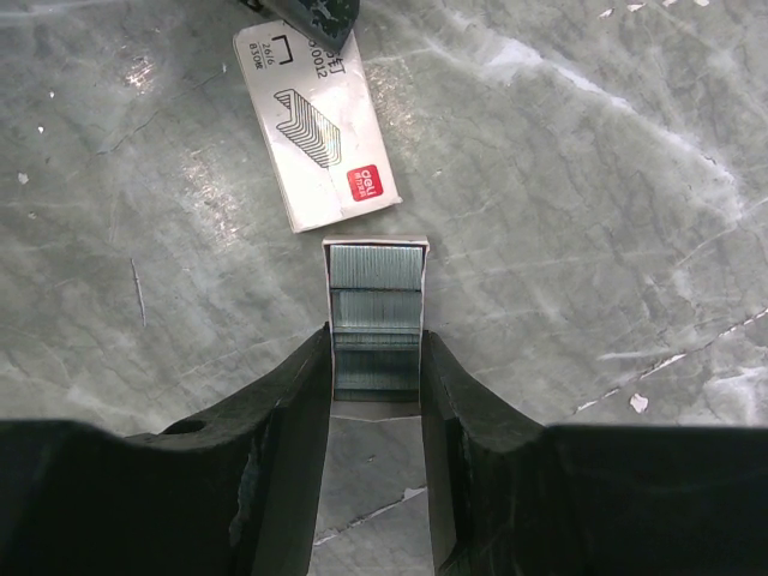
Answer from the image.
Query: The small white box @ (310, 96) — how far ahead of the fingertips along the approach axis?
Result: 36 millimetres.
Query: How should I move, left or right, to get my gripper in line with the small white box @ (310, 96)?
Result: Left.
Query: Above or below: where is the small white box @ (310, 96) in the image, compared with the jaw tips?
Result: Above.
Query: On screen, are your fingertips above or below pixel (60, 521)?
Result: Above.
